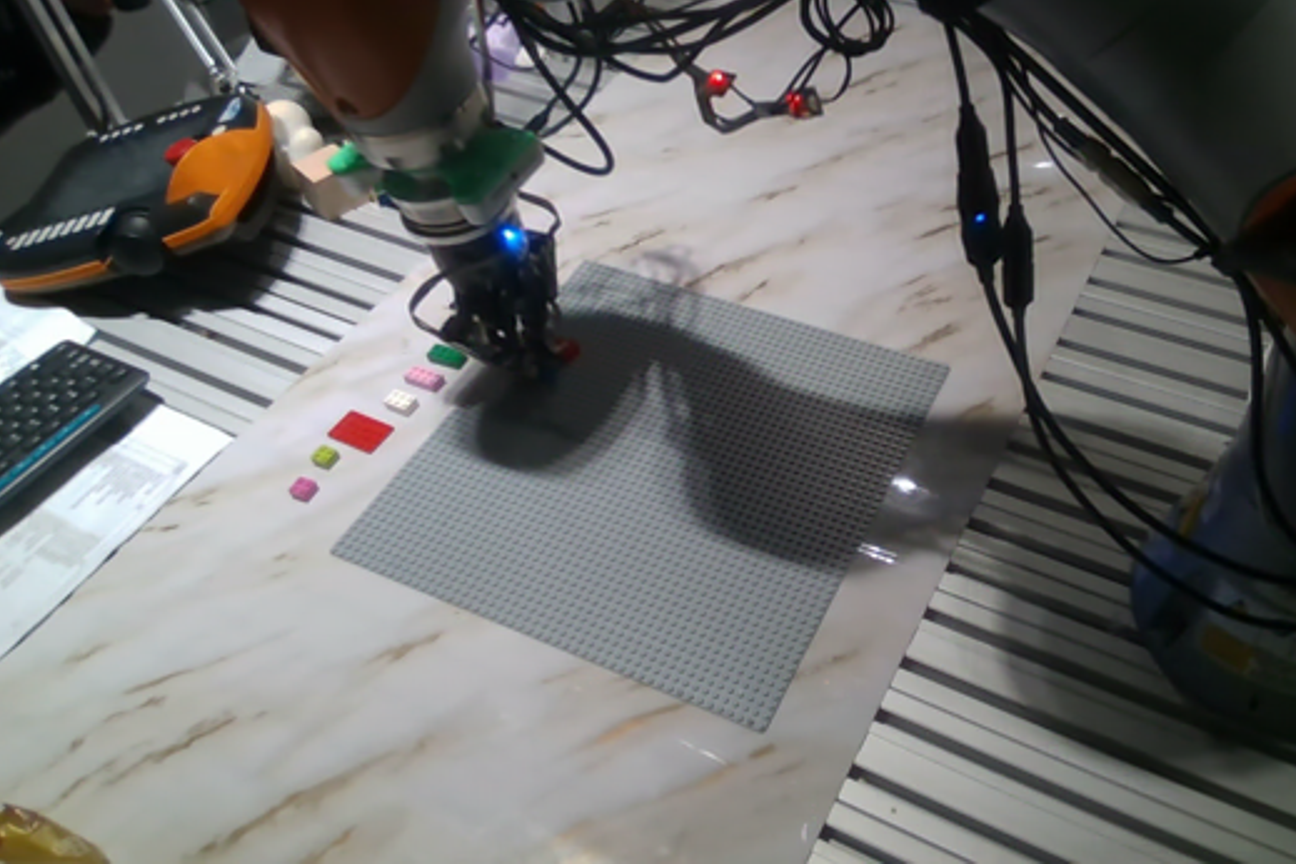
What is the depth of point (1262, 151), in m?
0.487
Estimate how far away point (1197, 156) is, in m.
0.508
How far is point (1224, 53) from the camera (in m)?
0.476
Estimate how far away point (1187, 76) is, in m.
0.487
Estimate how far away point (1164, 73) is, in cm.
49.2
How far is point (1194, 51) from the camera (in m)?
0.480
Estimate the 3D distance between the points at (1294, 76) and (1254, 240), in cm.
7.2
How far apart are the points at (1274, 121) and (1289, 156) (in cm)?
1.6
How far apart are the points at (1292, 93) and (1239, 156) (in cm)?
3.2
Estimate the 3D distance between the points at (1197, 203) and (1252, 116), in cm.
5.2
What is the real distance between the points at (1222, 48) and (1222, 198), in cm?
6.7
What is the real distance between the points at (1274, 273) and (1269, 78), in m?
0.085
